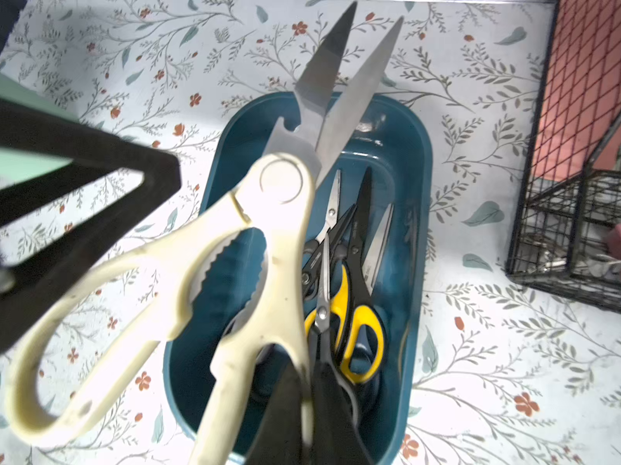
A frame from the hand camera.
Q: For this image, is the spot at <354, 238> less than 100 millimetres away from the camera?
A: no
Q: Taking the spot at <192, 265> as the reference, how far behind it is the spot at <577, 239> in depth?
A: 55 millimetres
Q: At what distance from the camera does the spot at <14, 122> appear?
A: 63 millimetres
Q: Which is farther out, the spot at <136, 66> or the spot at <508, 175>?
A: the spot at <136, 66>
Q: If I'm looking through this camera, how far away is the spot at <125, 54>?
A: 352 millimetres
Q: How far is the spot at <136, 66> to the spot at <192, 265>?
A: 384 millimetres
